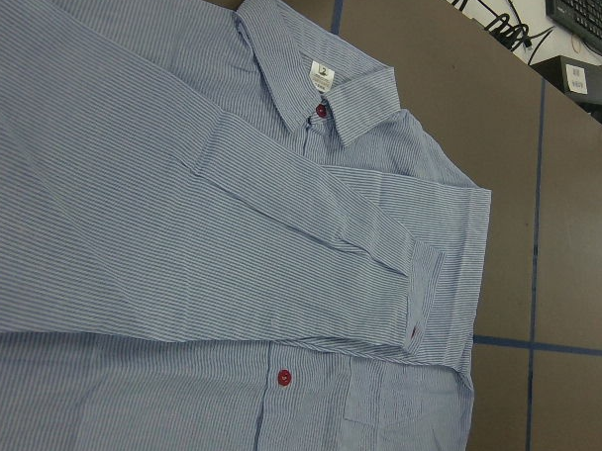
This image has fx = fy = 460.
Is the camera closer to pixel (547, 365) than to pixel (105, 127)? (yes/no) No.
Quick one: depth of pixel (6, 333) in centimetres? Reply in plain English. Maybe 27.3 centimeters.
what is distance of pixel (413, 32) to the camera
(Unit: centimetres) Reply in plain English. It's roughly 52.0 centimeters from the lens.
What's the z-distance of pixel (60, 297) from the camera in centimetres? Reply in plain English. Somewhere near 27.9 centimeters.
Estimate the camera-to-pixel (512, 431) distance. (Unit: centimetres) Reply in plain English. Roughly 58.4 centimeters from the viewpoint.
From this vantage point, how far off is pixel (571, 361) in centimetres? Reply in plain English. The camera is 69.2 centimeters from pixel (571, 361).
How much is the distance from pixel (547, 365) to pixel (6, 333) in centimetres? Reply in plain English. Roughly 65.6 centimeters in a straight line.
